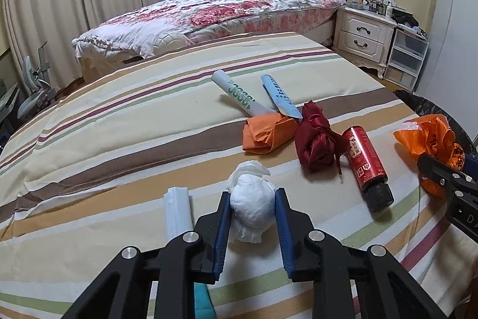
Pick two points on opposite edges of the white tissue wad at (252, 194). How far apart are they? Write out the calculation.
Physical size ≈ 5.1 cm
Edges: (250, 160), (255, 243)
Apparent size = √((255 − 250)² + (243 − 160)²) = 83 px
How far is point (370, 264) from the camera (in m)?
0.058
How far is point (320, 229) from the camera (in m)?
0.128
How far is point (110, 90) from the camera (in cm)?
27.6
